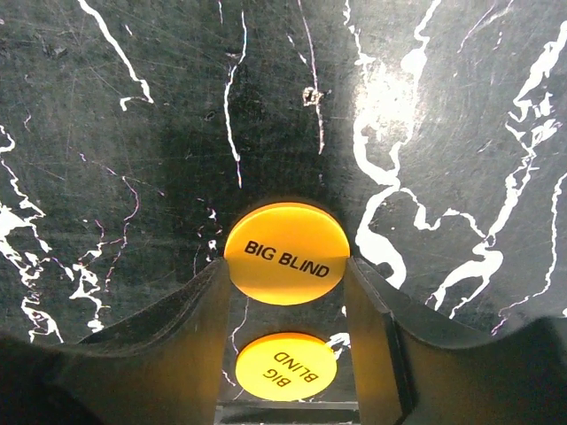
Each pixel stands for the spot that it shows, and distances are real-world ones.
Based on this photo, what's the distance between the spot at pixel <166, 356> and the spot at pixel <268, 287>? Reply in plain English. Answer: It's about 0.082 metres.
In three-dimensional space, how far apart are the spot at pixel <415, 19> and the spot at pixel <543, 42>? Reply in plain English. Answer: The distance is about 0.041 metres.
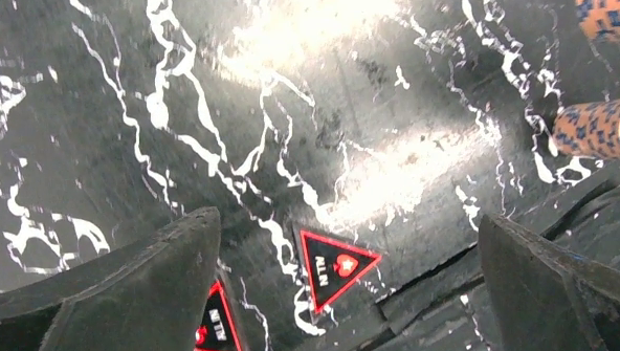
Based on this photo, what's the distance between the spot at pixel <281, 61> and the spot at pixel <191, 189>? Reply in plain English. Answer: It's about 0.102 metres.
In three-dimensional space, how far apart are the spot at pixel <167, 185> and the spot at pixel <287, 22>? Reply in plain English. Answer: The distance is about 0.131 metres.
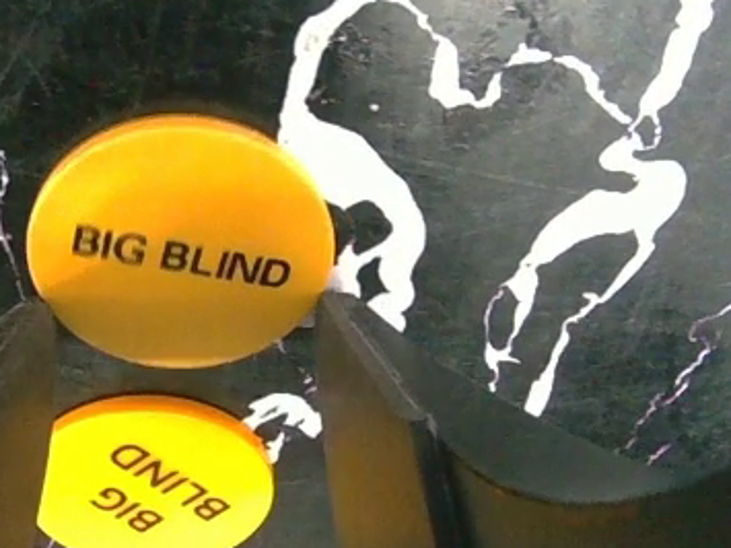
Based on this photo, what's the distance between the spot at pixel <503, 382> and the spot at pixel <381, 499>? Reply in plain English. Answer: It's about 0.075 metres.
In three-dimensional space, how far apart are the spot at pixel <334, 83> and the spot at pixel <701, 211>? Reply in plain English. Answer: The distance is about 0.065 metres.
